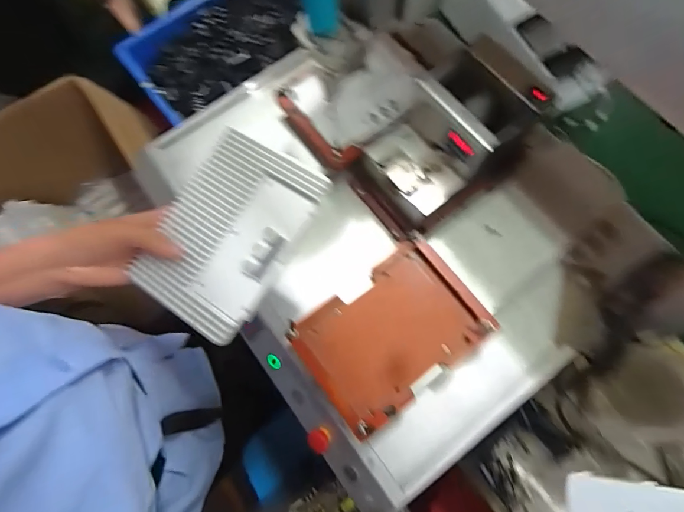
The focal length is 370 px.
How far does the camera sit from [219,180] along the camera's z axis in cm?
37.0

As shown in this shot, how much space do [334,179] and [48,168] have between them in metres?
0.594

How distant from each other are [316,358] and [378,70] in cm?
41.7

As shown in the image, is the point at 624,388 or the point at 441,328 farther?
the point at 624,388

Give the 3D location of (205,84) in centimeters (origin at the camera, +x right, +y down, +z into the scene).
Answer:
(-27.5, -34.6, 74.5)

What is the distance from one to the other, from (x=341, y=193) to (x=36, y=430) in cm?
44.3

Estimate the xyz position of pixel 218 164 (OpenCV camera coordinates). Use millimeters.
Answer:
(-123, -91, 371)

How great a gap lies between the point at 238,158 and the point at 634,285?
20.94 inches

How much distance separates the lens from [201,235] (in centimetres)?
36.6

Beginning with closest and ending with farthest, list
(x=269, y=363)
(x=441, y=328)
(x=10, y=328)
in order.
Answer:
(x=10, y=328) < (x=441, y=328) < (x=269, y=363)

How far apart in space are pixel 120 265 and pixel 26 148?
1.819 feet

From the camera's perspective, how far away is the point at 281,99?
553mm

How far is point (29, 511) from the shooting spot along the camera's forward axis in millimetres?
200

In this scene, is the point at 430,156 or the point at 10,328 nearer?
the point at 10,328

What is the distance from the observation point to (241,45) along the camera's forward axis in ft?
2.484

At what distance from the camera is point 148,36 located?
767 millimetres

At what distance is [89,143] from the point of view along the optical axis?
2.374ft

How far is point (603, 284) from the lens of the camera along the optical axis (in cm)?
51.3

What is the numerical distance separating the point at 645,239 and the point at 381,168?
375 millimetres

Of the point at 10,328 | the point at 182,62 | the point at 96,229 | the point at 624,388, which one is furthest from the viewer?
the point at 182,62

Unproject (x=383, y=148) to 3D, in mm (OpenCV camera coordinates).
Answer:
(58, -149, 512)

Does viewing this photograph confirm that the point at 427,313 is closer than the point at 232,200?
No

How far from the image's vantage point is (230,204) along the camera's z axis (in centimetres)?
36.8
